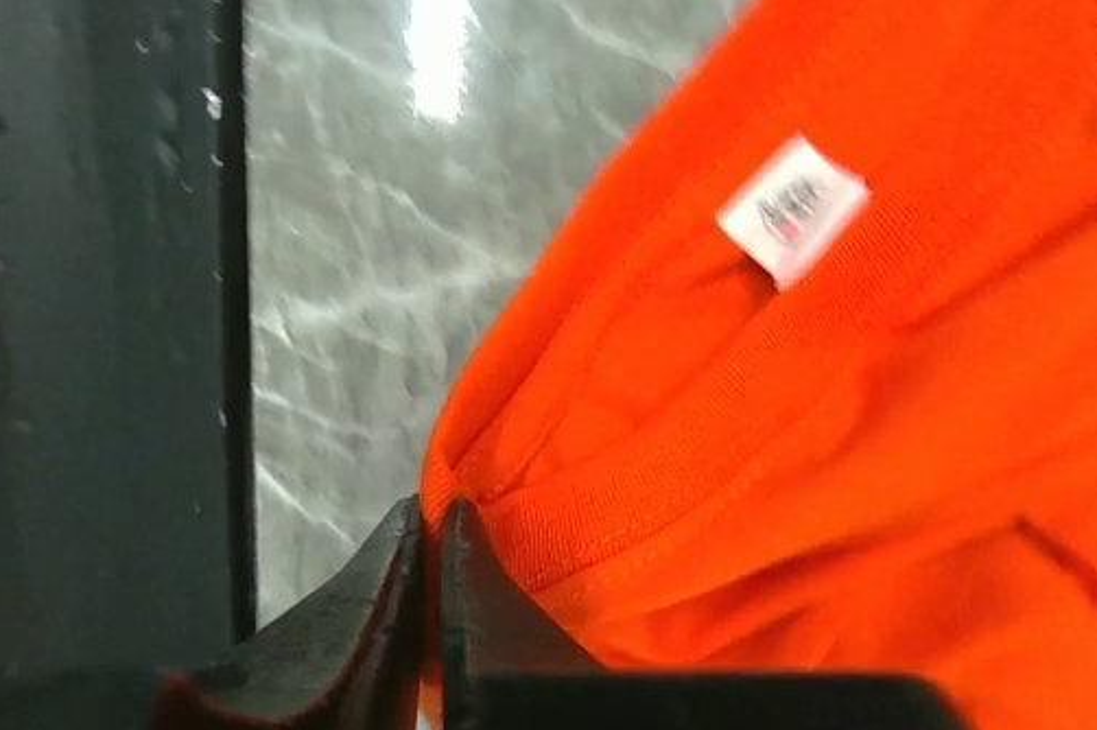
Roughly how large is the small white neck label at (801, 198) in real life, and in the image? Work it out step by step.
Physical size ≈ 2.5 cm
Edge pixels: (750, 255), (833, 165)
Apparent size = √((833 - 750)² + (255 - 165)²) = 122 px
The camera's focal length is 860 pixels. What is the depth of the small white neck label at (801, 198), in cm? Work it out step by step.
Distance = focal length · physical size / apparent size = 860 · 2.5 / 122 = 17.6 cm
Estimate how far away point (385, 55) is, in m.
0.202
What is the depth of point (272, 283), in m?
0.218
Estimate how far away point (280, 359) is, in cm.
22.2
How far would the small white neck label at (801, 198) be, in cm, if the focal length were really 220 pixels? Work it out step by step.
Distance = focal length · physical size / apparent size = 220 · 2.5 / 122 = 4.5 cm
